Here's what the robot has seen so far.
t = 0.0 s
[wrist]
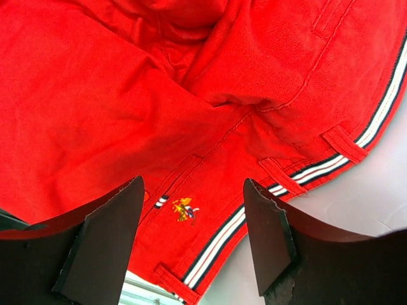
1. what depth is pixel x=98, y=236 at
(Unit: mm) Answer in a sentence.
Pixel x=98, y=236 sits about 86 millimetres away.
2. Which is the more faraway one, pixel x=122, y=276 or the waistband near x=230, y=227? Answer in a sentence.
The waistband near x=230, y=227 is more distant.
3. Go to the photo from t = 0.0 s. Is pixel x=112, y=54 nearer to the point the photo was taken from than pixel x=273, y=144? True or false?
true
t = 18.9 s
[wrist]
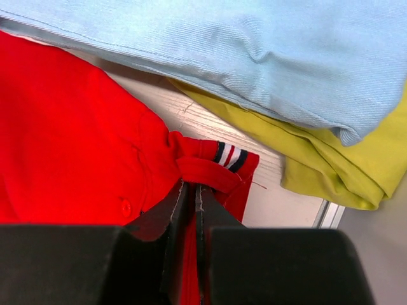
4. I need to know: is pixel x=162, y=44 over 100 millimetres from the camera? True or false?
true
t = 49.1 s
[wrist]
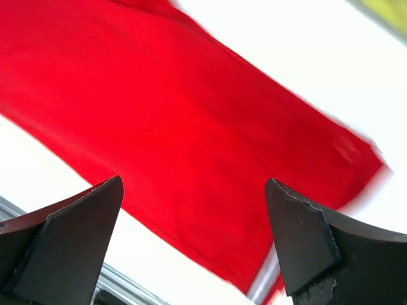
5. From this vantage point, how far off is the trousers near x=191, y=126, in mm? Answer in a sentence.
The depth is 283 millimetres.
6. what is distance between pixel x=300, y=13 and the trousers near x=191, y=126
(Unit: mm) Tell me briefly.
Somewhere around 154 millimetres.
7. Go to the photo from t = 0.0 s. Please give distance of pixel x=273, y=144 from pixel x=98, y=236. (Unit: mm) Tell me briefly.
Around 145 millimetres.
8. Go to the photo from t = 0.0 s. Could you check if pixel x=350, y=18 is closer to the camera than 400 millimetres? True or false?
true
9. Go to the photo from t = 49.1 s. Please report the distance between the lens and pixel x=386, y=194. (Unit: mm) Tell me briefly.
Close to 241 millimetres.
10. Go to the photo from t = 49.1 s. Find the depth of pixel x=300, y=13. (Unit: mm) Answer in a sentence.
Its depth is about 230 millimetres.
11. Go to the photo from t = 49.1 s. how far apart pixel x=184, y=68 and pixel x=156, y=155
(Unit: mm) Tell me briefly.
Best guess: 108 millimetres.
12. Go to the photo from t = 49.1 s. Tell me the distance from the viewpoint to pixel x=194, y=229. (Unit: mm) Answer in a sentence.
That's 315 millimetres.
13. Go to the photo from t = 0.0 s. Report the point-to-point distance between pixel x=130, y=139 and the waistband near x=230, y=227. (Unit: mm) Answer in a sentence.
I get 134 millimetres.
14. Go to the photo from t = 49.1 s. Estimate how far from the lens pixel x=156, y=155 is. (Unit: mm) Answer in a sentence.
The camera is 305 millimetres from pixel x=156, y=155.
